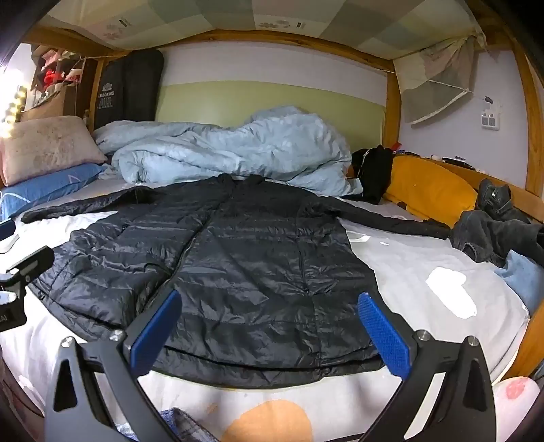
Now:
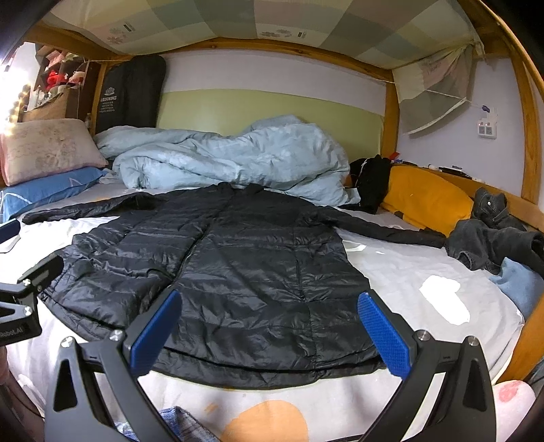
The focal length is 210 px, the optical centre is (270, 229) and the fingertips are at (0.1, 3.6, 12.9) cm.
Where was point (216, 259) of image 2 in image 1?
[215, 252]
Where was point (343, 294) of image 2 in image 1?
[348, 287]
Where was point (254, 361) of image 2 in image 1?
[256, 359]
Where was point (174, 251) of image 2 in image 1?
[173, 244]
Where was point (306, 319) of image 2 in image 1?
[310, 313]
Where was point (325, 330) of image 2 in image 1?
[330, 325]
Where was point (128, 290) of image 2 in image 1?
[124, 286]
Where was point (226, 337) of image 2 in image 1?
[227, 334]
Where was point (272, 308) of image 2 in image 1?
[274, 302]
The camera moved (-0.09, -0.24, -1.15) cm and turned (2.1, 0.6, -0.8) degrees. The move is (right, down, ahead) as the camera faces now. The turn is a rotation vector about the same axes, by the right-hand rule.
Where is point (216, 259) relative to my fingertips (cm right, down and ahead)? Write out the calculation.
Same point in image 1: (215, 252)
Lens distortion: small
Without the rotation = (215, 252) rotated by (-2.1, -0.6, 0.8) degrees = (212, 259)
Shift in x = 212 − 216 = -4 px, too small to triangulate
Depth ≈ 29.3 cm
Right of the camera ≈ -7.9 cm
Down from the camera ≈ 4.4 cm
From the fingertips = (right, down, depth) − fingertips = (-7.9, 4.4, 29.3) − (0.1, 3.6, 12.9) = (-8.0, 0.8, 16.4) cm
Between the fingers? no
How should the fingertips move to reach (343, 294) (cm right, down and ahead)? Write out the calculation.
Same point in image 1: (348, 287)
Lens distortion: small
Without the rotation = (348, 287) rotated by (-2.1, -0.6, 0.8) degrees = (345, 296)
Shift in x = 345 − 343 = 2 px, too small to triangulate
Depth ≈ 25.0 cm
Right of the camera ≈ 9.4 cm
Down from the camera ≈ 8.5 cm
From the fingertips = (right, down, depth) − fingertips = (9.4, 8.5, 25.0) − (0.1, 3.6, 12.9) = (9.3, 4.9, 12.1) cm
Between the fingers? no
